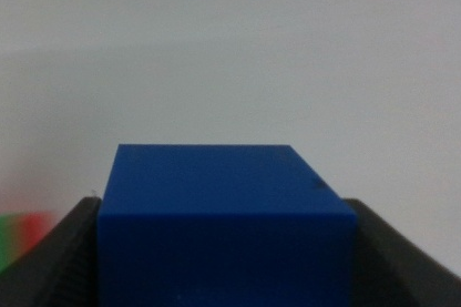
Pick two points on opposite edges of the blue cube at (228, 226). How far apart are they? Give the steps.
True span: about 5.2 cm
Endpoints: (98, 226), (356, 226)
Apparent span = 356 - 98 = 258 px
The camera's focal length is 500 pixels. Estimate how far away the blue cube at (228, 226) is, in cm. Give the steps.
Distance = focal length * true span / apparent span = 500 * 5.2 / 258 = 10.1 cm
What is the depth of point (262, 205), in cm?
10.2
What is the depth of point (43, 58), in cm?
32.5
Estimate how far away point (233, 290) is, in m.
0.096
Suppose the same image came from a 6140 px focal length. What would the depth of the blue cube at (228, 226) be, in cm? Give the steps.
Distance = focal length * true span / apparent span = 6140 * 5.2 / 258 = 123.8 cm
